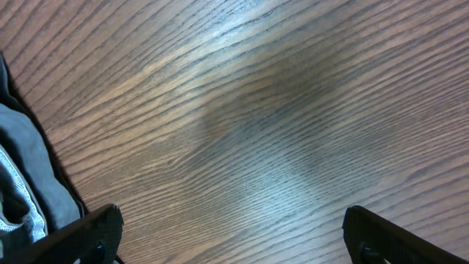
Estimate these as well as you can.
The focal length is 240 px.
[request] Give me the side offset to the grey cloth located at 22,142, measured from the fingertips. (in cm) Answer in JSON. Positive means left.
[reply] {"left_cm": 19.4}
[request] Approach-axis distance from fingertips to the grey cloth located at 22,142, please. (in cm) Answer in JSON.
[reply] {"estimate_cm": 11.9}
